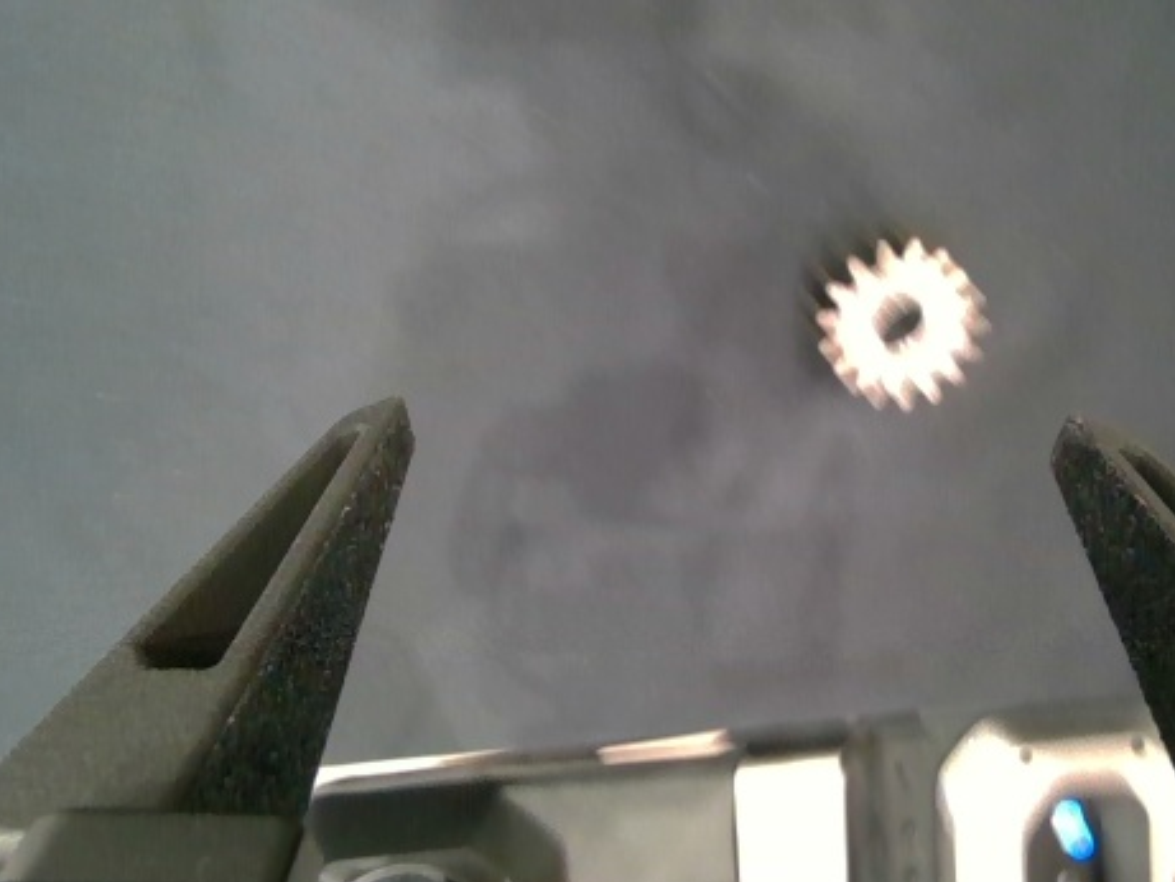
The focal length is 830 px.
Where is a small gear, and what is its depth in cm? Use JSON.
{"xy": [901, 319], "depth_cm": 22.7}
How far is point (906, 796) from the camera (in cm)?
43.1
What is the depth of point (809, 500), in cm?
27.3
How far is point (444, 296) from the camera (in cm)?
22.9
